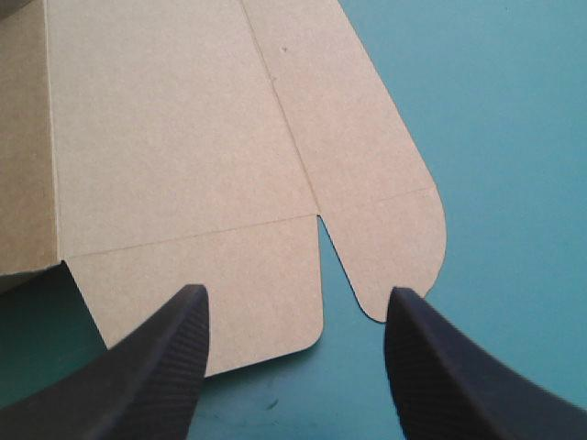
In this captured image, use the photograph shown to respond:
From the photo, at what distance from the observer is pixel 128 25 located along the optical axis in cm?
45.3

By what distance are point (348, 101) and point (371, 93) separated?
0.92 inches

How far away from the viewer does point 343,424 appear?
0.936ft

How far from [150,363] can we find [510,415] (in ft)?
0.191

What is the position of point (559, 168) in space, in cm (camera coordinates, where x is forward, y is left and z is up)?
(38.3, -22.3, 2.6)

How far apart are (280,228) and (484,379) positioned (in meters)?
0.272

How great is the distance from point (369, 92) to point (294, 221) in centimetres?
15.2

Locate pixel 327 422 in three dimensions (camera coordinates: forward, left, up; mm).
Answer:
(286, -22, -140)

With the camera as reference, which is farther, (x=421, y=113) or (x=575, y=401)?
(x=421, y=113)

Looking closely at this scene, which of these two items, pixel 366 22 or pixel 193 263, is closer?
pixel 193 263

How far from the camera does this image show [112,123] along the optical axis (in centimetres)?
38.6

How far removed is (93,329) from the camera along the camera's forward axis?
312 mm

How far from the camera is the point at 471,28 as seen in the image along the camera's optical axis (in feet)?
1.527

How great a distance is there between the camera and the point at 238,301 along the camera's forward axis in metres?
0.302

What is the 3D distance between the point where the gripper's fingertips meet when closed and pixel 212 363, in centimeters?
17.3

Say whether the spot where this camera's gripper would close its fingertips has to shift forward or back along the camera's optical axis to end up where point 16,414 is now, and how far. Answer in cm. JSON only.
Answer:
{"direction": "back", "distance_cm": 5.9}

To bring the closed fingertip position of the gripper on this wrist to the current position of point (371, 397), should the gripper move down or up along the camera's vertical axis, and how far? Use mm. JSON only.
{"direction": "down", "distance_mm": 96}

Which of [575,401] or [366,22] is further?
[366,22]

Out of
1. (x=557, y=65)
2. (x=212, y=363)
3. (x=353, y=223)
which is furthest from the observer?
(x=557, y=65)

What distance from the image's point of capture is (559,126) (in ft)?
1.327

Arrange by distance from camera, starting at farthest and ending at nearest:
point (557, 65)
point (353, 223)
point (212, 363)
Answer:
point (557, 65) > point (353, 223) > point (212, 363)

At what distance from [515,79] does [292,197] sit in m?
0.249

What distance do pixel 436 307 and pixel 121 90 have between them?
32.1cm

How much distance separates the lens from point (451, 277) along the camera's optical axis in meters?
0.334

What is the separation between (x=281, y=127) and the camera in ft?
1.308

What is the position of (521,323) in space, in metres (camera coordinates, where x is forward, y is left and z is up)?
(0.318, -0.159, -0.087)

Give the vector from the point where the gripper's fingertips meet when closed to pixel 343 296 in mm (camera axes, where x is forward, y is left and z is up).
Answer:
(205, -35, -38)
